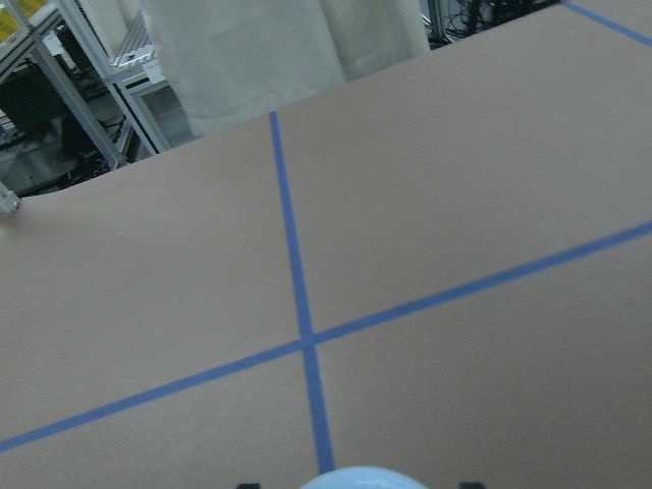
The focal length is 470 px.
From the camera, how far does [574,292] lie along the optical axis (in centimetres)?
31.0

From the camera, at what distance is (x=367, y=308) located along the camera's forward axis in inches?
14.20

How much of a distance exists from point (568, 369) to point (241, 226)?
12.67 inches

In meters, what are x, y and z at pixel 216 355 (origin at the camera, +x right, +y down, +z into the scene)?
(-0.088, 0.087, 0.380)

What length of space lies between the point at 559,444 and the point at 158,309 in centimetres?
34.3

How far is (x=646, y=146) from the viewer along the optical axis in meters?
0.371

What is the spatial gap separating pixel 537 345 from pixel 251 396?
0.650 feet

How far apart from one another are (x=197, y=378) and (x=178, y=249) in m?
0.167

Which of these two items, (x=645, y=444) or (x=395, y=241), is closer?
(x=645, y=444)

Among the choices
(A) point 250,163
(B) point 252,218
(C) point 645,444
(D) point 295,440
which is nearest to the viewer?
(C) point 645,444

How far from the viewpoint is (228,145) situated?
614mm

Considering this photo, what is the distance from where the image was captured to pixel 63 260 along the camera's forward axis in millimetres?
556

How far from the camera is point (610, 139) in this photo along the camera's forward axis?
39.0 cm

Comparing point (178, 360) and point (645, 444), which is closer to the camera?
point (645, 444)

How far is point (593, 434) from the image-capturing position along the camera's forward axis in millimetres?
253

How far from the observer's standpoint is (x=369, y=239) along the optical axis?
16.05 inches

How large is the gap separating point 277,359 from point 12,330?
1.066 feet

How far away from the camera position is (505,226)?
1.201 feet

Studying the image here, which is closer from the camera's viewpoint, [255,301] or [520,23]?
[255,301]

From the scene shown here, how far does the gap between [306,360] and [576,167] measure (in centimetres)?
26.5

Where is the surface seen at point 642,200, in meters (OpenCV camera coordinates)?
(0.228, -0.033, 0.339)

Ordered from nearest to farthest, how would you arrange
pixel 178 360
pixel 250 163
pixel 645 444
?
pixel 645 444, pixel 178 360, pixel 250 163

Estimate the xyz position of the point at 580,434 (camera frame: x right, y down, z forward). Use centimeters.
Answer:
(13.8, 10.2, 25.5)
